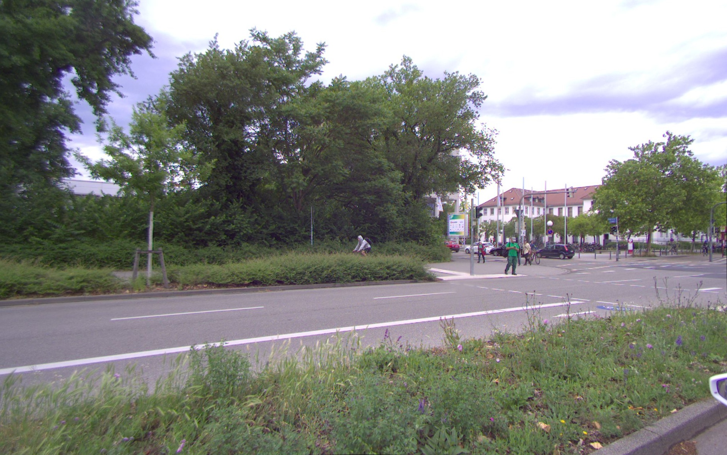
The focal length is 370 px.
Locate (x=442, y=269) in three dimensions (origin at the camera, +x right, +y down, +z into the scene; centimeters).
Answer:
(366, 184, 1806)

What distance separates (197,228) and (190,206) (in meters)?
2.04

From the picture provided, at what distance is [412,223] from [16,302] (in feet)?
65.3

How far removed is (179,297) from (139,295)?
49.9 inches

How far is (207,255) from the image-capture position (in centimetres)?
1704

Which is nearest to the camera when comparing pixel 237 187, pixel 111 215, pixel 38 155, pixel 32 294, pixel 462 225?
pixel 32 294

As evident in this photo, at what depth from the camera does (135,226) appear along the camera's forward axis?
16.3m

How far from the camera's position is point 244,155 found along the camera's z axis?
20646mm

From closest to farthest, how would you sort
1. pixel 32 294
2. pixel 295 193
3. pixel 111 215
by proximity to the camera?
pixel 32 294 < pixel 111 215 < pixel 295 193

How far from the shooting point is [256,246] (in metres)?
19.1

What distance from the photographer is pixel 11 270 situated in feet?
30.0

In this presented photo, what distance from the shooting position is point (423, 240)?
25225 millimetres

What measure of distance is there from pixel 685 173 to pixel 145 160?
45069mm

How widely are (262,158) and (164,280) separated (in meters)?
8.20

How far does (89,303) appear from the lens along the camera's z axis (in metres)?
8.64

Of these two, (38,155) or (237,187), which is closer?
(237,187)

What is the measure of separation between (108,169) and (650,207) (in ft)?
152

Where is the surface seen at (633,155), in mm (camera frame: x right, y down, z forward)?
(29135, -7846, 40627)

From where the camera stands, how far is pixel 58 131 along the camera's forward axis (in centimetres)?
3165

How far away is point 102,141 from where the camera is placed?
32.9 feet

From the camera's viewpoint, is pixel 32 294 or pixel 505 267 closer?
pixel 32 294

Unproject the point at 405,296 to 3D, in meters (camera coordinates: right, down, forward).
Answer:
(1.04, 1.70, 9.97)

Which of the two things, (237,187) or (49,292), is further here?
(237,187)
